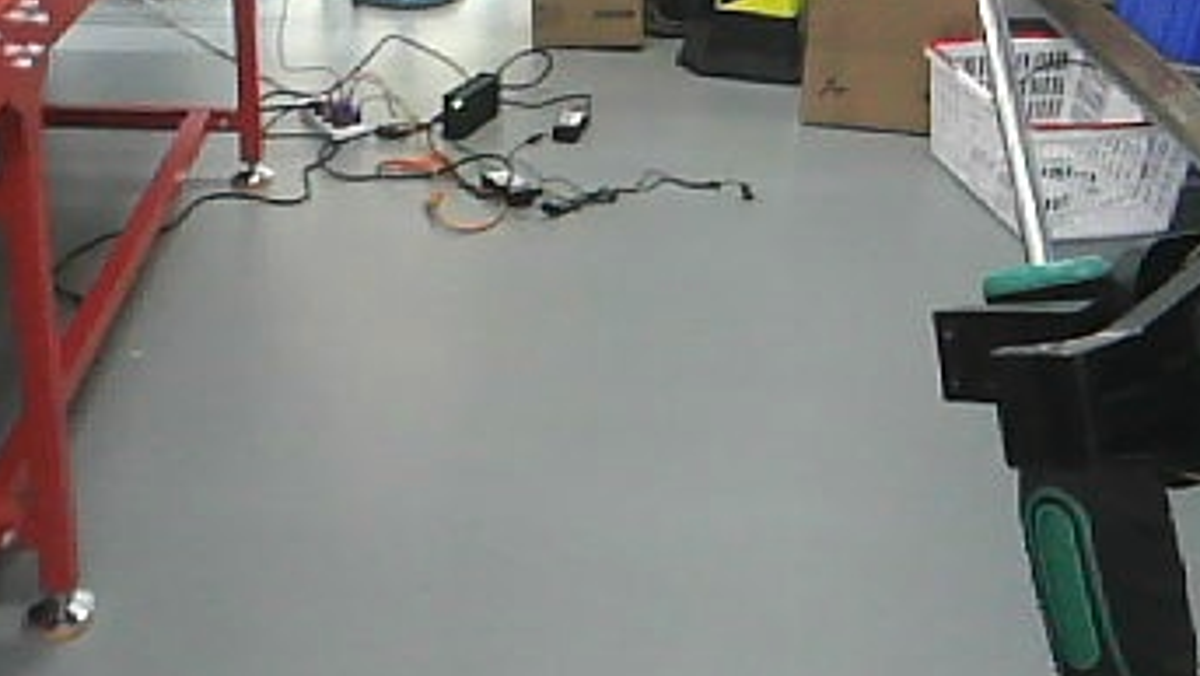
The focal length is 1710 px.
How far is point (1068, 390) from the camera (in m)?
0.273
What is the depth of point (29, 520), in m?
2.011
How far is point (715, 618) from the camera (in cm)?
208.0
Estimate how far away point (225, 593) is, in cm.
215.0
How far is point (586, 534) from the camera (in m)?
2.266
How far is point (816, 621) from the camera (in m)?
2.099
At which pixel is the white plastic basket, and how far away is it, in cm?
(1103, 162), 311.4 cm
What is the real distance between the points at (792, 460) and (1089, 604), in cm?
208.4
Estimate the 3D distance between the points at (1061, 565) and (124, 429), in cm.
217.1
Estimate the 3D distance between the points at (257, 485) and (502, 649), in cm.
49.0
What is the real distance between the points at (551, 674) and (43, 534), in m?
0.623
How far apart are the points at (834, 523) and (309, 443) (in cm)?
74.3
